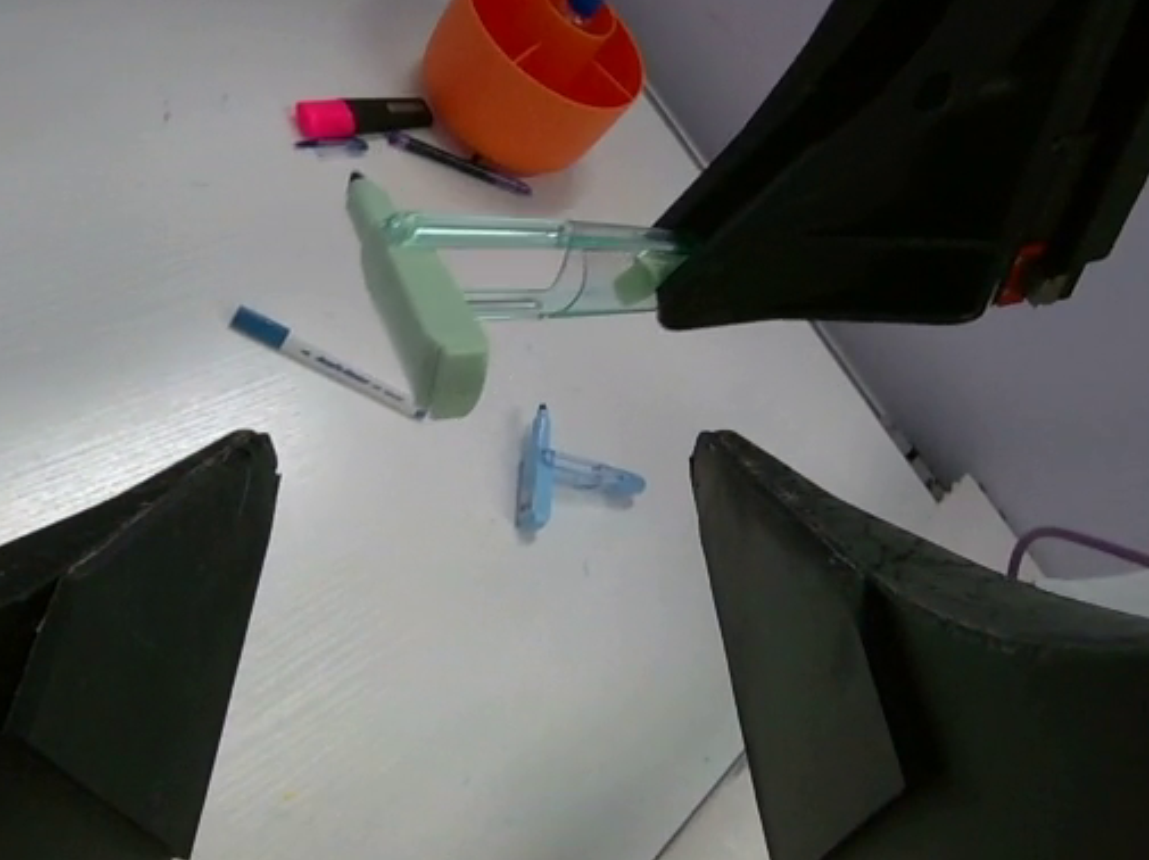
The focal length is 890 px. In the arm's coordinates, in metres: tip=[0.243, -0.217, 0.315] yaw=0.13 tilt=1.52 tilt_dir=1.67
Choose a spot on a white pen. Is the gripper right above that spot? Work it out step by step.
White pen: pixel (249, 324)
Going straight down, the gripper lands at: (136, 768)
Error right in the picture: about 0.005 m
Error up in the picture: about 0.223 m
Picture right, in the arm's axes = (cos(yaw), sin(yaw)) = (cos(0.13), sin(0.13)) = (0.992, 0.130)
Picture up, in the arm's axes = (-sin(yaw), cos(yaw)) = (-0.130, 0.992)
Move = error right * picture right + error up * picture up = 0.005 * (0.992, 0.130) + 0.223 * (-0.130, 0.992) = (-0.024, 0.222) m
Target = tip + move = (0.243, -0.217) + (-0.024, 0.222) = (0.219, 0.005) m
Length of the move = sqrt((-0.024)^2 + 0.222^2) = 0.223 m
Lined up (within 0.02 m)? 0.223 >= 0.02, so no
